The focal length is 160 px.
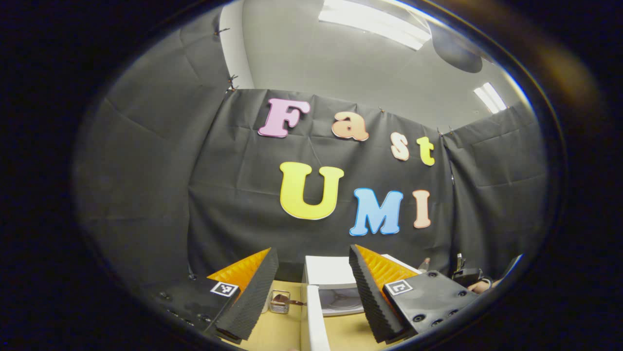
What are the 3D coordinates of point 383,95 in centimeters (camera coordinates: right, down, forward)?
(114.9, -151.0, 197.3)

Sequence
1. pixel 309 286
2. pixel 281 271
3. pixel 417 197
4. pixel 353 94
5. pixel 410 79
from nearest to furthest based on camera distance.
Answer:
pixel 309 286 → pixel 281 271 → pixel 417 197 → pixel 410 79 → pixel 353 94

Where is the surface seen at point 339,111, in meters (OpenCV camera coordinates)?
(0.201, -0.544, 1.019)

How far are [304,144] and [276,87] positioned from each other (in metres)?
2.07

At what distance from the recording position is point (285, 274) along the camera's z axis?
0.68m

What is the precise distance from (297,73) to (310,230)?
2408mm

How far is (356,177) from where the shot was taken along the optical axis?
2.954 feet

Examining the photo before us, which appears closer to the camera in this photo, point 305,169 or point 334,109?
point 305,169

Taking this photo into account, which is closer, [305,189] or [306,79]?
[305,189]

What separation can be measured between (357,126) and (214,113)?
98.7cm

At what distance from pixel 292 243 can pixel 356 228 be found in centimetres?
36.7

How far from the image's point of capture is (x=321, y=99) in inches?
40.50

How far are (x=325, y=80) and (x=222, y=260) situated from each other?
267.6 cm

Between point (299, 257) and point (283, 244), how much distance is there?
0.380 ft

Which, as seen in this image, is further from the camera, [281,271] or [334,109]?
[334,109]

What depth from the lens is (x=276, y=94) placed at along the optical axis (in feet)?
3.22

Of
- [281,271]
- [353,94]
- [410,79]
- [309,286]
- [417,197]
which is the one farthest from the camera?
[353,94]

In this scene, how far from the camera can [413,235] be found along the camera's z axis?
833 millimetres

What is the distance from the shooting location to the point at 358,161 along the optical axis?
36.79 inches

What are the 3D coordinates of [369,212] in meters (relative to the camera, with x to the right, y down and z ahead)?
(0.332, 0.228, 0.844)

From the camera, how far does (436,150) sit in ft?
3.50

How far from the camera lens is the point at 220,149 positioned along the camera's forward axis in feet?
2.54

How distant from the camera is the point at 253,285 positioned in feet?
0.25
